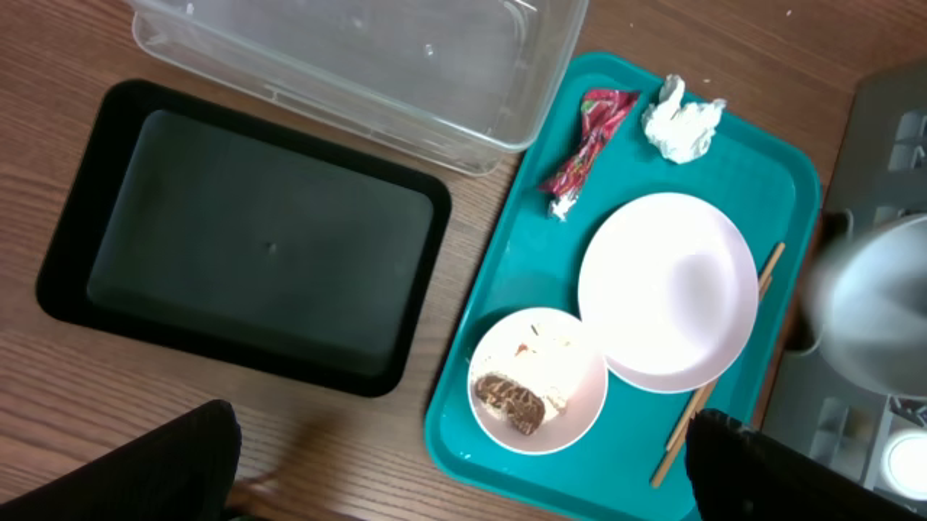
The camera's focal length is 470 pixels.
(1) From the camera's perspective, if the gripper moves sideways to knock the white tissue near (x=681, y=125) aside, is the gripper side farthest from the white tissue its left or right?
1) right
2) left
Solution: 2
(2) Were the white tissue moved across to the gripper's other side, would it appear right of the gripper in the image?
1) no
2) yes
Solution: 1
